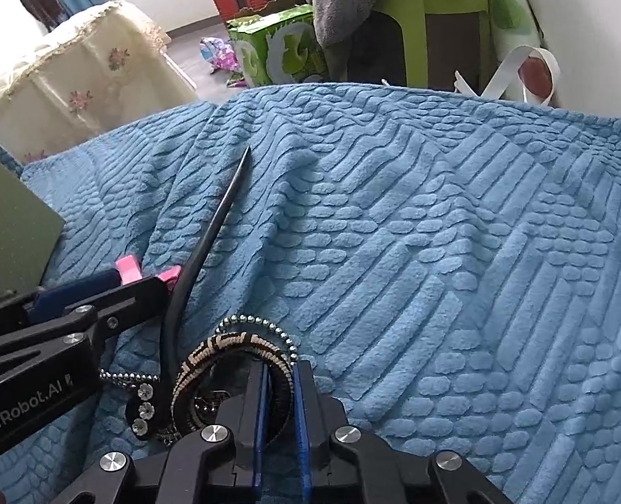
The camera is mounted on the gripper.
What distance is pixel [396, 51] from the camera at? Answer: approx. 495mm
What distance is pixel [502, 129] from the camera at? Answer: approx. 188mm
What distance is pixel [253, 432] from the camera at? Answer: approx. 75mm
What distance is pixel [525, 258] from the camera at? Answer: approx. 140mm
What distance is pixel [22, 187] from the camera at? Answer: approx. 170mm
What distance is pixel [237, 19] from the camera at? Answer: approx. 576mm
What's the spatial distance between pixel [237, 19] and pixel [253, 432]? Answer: approx. 766mm
